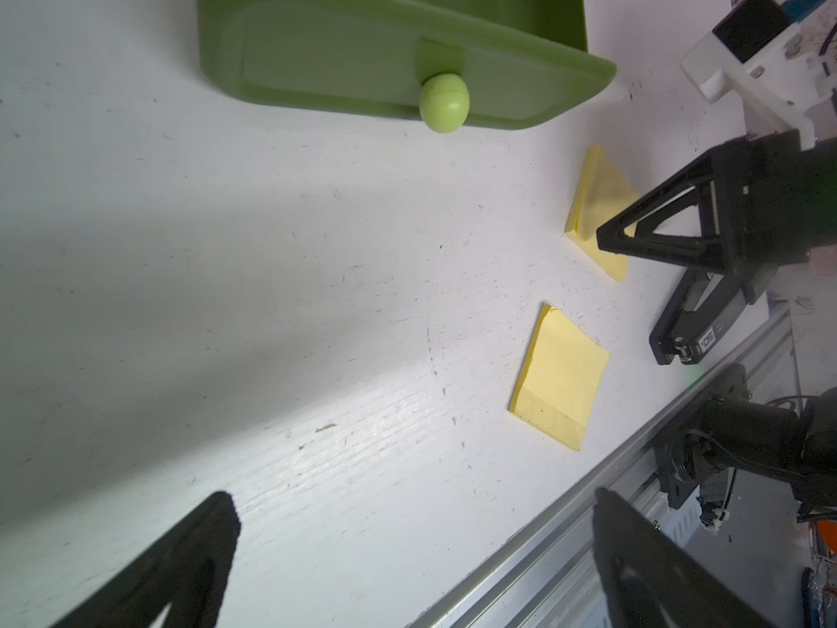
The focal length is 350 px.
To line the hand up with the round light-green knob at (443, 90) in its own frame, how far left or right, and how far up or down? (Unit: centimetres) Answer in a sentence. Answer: The sideways and vertical offset from the gripper's axis to the round light-green knob at (443, 90) is 0.9 centimetres right and 9.9 centimetres up.
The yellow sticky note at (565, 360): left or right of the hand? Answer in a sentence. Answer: The lateral correction needed for the yellow sticky note at (565, 360) is to the right.
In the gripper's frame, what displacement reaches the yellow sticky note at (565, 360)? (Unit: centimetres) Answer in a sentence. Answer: The fingertips will meet the yellow sticky note at (565, 360) after a gripper-frame move of 10.7 centimetres right, 6.3 centimetres down and 15.7 centimetres forward.
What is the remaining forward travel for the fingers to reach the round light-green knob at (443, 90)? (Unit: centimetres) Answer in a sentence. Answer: Only counting the approach direction, the round light-green knob at (443, 90) is forward of the fingertip plane by 12.0 centimetres.
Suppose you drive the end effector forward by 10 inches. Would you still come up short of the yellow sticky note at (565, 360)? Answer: No.
